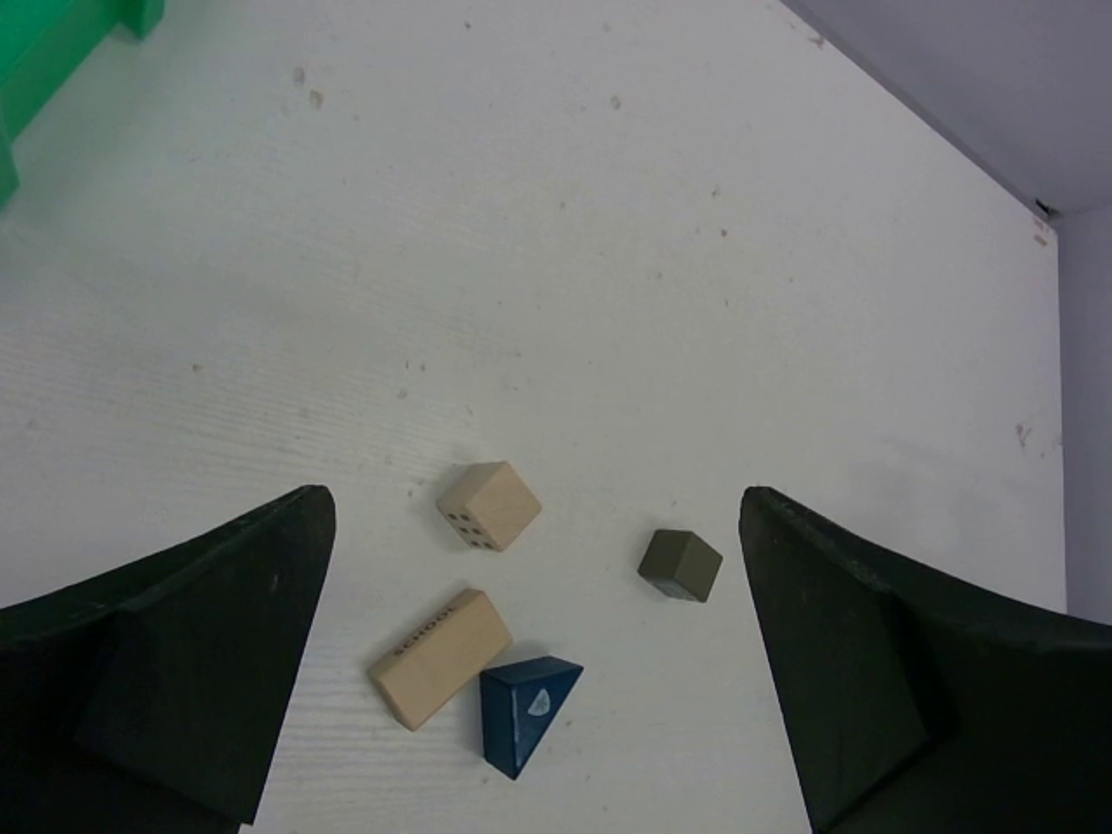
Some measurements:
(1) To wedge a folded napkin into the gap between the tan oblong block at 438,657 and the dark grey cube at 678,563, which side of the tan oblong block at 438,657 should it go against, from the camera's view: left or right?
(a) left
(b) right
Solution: b
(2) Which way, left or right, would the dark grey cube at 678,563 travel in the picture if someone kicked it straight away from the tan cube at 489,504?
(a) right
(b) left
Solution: a
